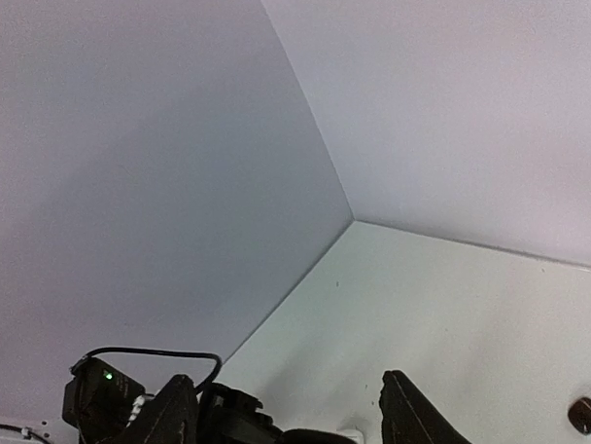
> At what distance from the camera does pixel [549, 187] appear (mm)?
around 455 millimeters
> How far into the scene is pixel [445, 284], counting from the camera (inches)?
around 23.5 inches
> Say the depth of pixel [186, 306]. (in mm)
around 586 millimeters
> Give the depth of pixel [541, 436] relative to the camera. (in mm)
around 307 millimeters
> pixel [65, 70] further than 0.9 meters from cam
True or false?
false
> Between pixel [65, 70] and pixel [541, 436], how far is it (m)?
around 0.861 meters
